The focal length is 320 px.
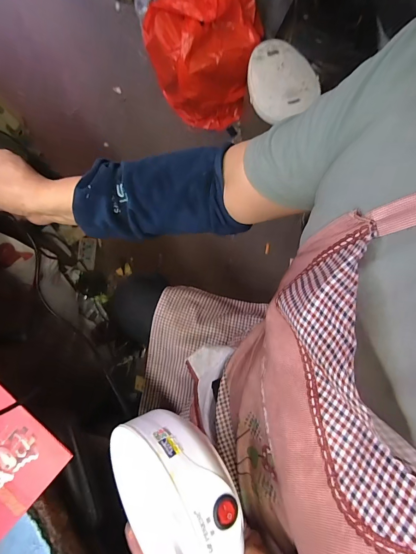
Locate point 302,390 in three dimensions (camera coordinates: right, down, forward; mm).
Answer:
(79, 94, 266)

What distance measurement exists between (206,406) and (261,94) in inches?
34.87

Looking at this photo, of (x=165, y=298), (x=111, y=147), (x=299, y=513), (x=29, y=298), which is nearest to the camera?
(x=299, y=513)

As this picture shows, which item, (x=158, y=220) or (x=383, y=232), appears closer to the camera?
(x=383, y=232)

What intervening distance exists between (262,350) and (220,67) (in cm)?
105.0

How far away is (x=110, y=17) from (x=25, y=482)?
170.3 cm

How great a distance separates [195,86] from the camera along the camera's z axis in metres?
1.113

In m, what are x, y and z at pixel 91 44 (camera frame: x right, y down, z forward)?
(-0.496, -0.988, 1.354)

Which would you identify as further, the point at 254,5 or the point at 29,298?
the point at 254,5

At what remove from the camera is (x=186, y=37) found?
100.4cm

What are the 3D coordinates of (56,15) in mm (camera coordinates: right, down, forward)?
(-659, -1134, 1382)

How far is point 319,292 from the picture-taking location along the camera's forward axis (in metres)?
0.231

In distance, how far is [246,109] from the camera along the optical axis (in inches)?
49.87

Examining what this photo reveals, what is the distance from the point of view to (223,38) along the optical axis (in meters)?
1.011

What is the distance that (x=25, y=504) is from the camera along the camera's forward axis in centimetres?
30.9

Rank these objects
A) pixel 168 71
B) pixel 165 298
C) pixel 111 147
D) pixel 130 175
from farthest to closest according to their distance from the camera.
pixel 111 147, pixel 168 71, pixel 165 298, pixel 130 175

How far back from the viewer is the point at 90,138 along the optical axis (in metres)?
1.297

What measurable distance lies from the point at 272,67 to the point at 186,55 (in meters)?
0.284

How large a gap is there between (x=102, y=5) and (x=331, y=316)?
5.823ft

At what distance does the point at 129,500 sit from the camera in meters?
0.337

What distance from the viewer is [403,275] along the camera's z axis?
20.4 centimetres

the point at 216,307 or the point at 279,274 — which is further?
the point at 279,274

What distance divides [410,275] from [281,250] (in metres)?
1.009
